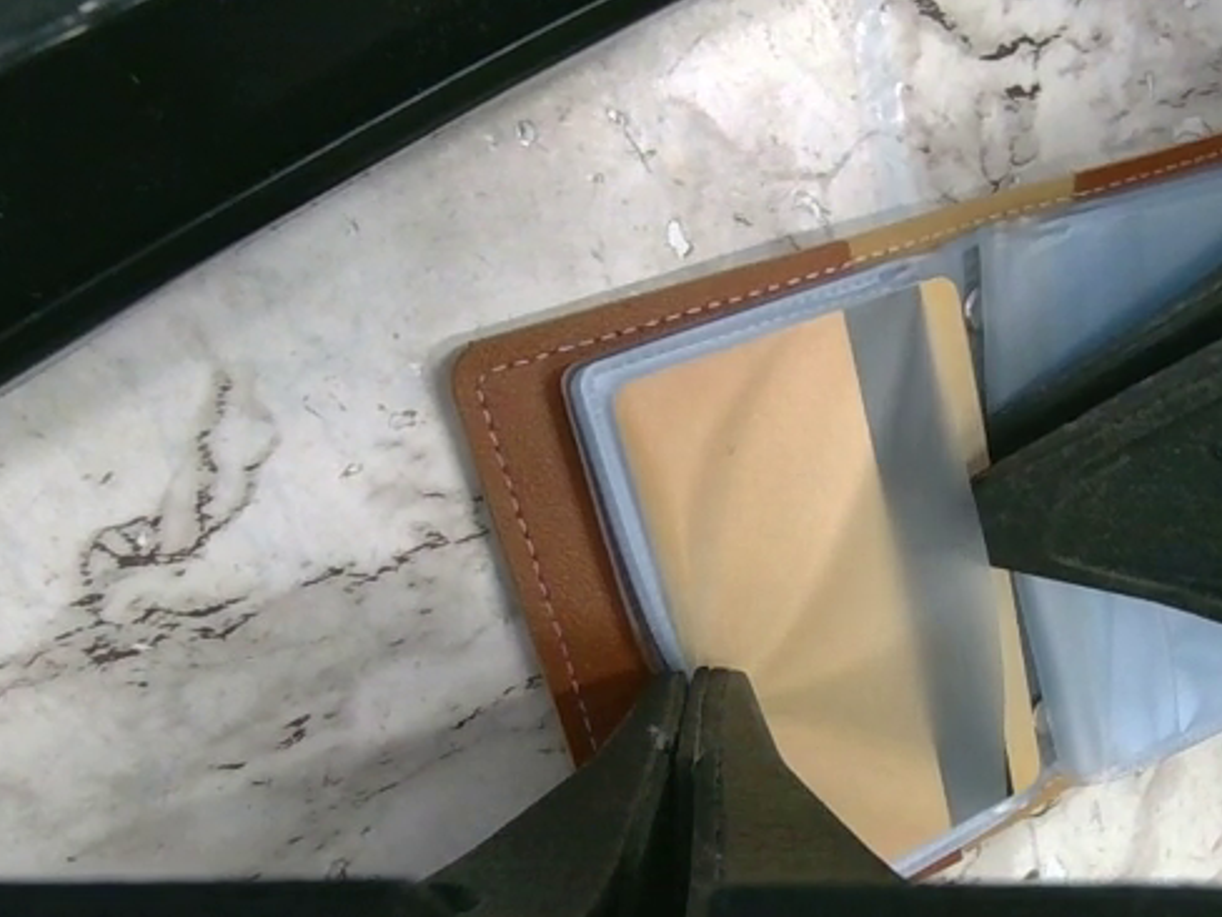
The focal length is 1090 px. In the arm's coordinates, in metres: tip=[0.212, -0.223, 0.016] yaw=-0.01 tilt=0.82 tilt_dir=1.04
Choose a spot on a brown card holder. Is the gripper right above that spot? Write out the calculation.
Brown card holder: at (512, 367)
Going straight down, the gripper lands at: (667, 676)
Gap right in the image ≈ -0.022 m
Gap up in the image ≈ 0.044 m
Image right, in the arm's axes = (cos(yaw), sin(yaw)) = (cos(-0.01), sin(-0.01)) = (1.000, -0.010)
Image up, in the arm's axes = (-sin(yaw), cos(yaw)) = (0.010, 1.000)
Move = gap right · image right + gap up · image up = -0.022 · (1.000, -0.010) + 0.044 · (0.010, 1.000) = (-0.022, 0.044) m
Goal = tip + move = (0.212, -0.223) + (-0.022, 0.044) = (0.190, -0.179) m
Distance to move = √((-0.022)² + 0.044²) = 0.049 m
Lined up (within 0.02 m)? 0.049 ≥ 0.02, so no
